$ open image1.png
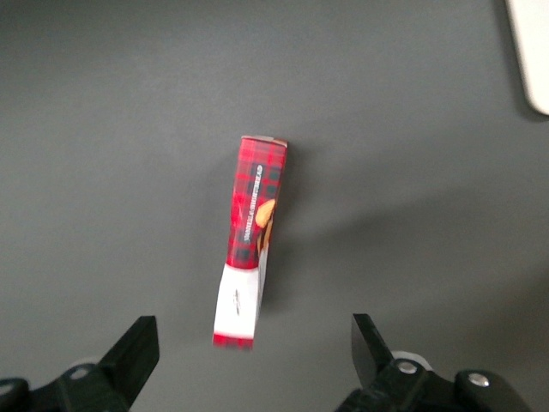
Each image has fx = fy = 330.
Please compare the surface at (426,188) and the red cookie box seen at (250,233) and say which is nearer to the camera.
The red cookie box seen at (250,233)

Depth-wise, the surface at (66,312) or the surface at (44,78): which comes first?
The surface at (44,78)

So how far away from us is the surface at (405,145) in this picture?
15.0 inches

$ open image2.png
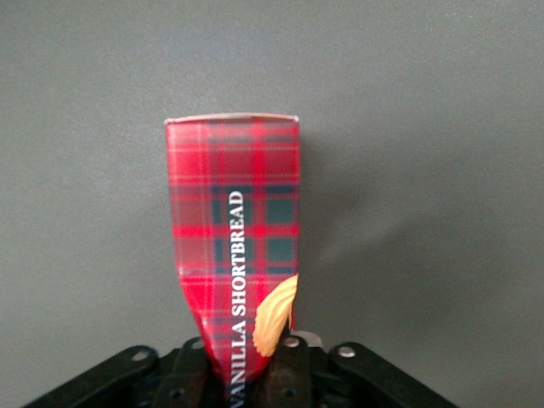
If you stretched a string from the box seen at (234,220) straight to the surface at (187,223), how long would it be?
0.5 inches

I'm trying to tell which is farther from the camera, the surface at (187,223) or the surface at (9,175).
The surface at (9,175)

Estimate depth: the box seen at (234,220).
3.8 inches

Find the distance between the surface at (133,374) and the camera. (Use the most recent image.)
4.0 inches

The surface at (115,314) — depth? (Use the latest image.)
7.9 inches

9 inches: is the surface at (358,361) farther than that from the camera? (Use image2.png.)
No

